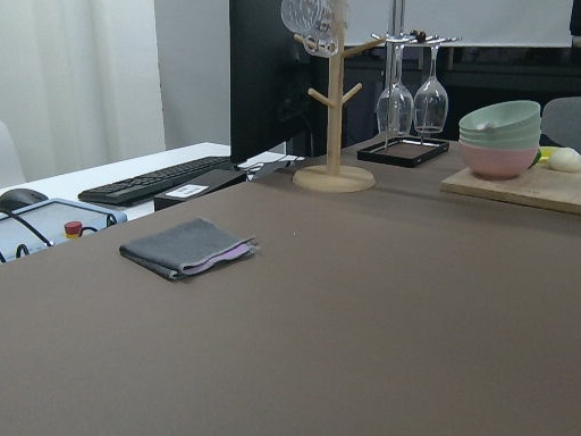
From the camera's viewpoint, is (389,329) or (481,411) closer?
(481,411)

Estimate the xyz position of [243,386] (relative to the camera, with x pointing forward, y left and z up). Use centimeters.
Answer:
(46.1, 4.1, -14.6)

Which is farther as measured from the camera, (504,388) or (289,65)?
(289,65)

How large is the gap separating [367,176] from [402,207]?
0.575ft

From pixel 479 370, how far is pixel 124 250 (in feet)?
1.553

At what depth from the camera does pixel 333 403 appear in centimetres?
43.5

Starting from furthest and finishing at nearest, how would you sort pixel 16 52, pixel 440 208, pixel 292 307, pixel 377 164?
pixel 16 52 → pixel 377 164 → pixel 440 208 → pixel 292 307

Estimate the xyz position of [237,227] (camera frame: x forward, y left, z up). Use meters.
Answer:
(0.845, 0.084, -0.015)

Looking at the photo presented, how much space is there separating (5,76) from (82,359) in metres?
1.910

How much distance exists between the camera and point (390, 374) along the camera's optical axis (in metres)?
0.473

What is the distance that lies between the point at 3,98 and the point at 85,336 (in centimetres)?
185.7

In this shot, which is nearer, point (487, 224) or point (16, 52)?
point (487, 224)

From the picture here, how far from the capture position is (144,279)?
667 mm

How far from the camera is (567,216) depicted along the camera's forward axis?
861 millimetres

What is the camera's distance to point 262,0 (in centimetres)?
99.3

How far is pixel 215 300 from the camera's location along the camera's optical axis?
24.20 inches

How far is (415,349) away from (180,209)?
549 millimetres

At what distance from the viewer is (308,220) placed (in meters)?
0.878

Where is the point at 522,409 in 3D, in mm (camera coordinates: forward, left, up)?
(423, -187, -154)

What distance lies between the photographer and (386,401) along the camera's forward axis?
1.433ft

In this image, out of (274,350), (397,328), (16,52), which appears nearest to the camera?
(274,350)

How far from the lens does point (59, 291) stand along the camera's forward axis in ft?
2.114

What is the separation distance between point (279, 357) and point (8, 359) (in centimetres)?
26.0
